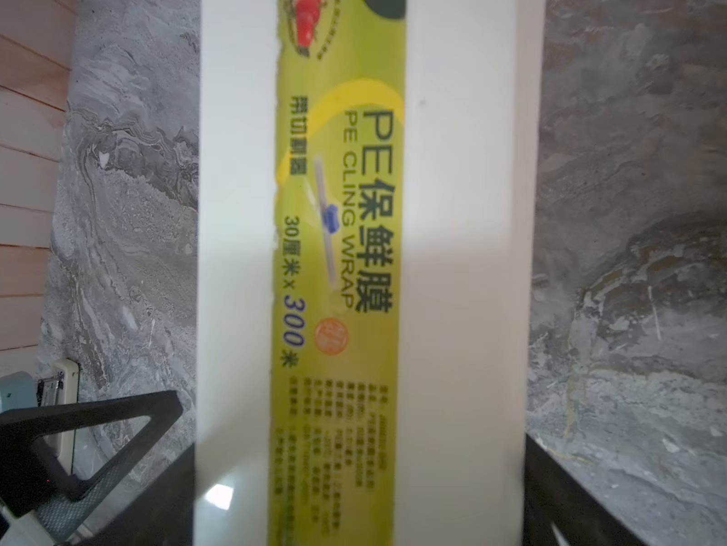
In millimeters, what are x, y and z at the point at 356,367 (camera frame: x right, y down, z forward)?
(-2, 19, 67)

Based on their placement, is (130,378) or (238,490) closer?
(238,490)

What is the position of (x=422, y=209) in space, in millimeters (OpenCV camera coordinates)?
(12, -12, 64)

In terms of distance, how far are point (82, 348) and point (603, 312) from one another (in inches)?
20.58

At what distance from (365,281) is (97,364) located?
44.1 cm

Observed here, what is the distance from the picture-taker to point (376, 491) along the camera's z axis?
0.07m

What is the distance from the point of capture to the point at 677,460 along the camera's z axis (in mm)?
156

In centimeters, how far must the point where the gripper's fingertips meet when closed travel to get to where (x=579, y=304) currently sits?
14.8

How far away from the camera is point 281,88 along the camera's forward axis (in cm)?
6.6

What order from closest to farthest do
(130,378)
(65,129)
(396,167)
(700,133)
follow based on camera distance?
(396,167), (700,133), (130,378), (65,129)

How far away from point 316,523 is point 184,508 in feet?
0.11

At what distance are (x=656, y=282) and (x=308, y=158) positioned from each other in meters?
0.19

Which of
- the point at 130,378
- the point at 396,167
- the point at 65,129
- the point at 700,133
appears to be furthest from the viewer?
the point at 65,129

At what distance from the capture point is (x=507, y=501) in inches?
2.54

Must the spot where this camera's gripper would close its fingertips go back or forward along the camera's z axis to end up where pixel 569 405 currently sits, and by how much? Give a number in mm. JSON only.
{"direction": "forward", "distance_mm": 79}

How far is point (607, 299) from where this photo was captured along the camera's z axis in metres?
0.17

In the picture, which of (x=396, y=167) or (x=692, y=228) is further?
(x=692, y=228)

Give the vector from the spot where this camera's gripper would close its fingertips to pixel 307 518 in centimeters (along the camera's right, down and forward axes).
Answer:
(-1.3, 0.0, -2.9)

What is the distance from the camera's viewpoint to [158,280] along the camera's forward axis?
1.042ft

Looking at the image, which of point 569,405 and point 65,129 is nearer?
point 569,405

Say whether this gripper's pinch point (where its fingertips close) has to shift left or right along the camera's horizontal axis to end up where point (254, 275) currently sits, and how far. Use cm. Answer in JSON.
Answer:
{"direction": "left", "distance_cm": 2.5}

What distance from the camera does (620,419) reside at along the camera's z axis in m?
0.17

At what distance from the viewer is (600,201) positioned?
0.17 meters

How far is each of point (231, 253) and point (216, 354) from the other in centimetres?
2.2

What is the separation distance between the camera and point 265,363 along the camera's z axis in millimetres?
69

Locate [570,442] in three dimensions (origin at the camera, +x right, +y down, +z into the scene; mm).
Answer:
(118, 90, 174)

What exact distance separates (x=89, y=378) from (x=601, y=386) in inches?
19.81
